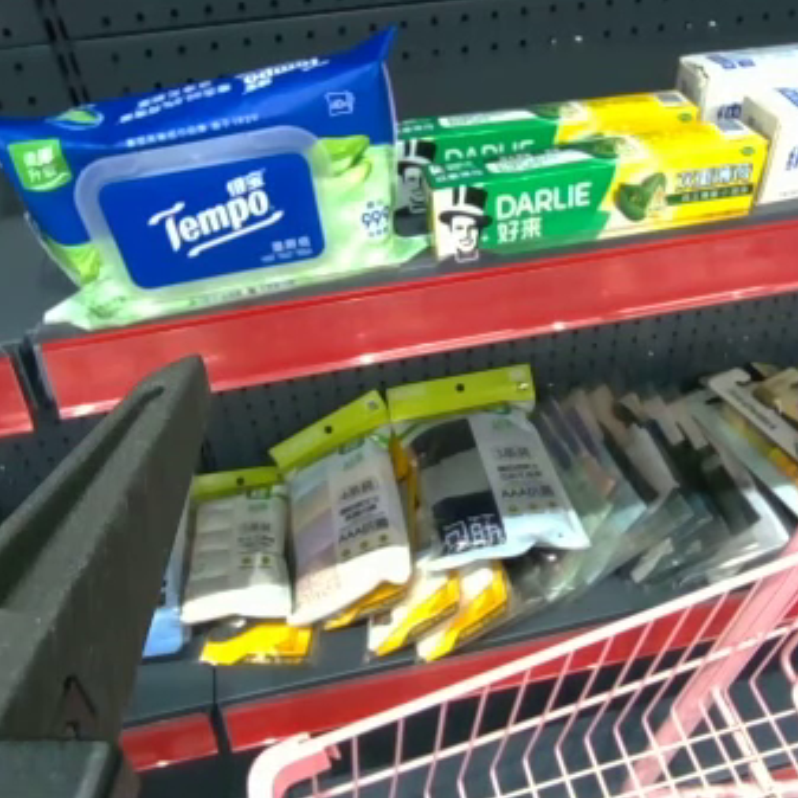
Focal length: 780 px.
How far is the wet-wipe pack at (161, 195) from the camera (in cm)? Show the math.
True size ≈ 17.5 cm
Endpoints: (31, 221), (393, 149)
Apparent size = sqrt((393 - 31)^2 + (221 - 149)^2) = 369 px
Depth = focal length * true size / apparent size = 780 * 17.5 / 369 = 37.0 cm
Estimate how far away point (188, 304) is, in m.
0.400
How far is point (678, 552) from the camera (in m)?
0.810
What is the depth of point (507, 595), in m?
0.736
